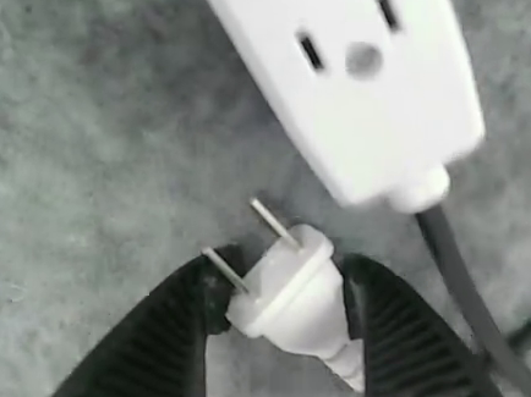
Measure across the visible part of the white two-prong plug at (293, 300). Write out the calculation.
Real span ≈ 2.2 cm
Opposite edges: (272, 342), (325, 237)
Span in the image = √((325 - 272)² + (342 - 237)²) = 118 px
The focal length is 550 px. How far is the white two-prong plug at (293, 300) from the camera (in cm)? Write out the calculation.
Depth = focal length × real span / span in the image = 550 × 2.2 / 118 = 10.3 cm
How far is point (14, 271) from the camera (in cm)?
11.6
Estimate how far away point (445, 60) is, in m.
0.08
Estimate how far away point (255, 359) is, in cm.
12.8
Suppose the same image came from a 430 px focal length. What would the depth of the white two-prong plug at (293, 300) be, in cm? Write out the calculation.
Depth = focal length × real span / span in the image = 430 × 2.2 / 118 = 8.0 cm
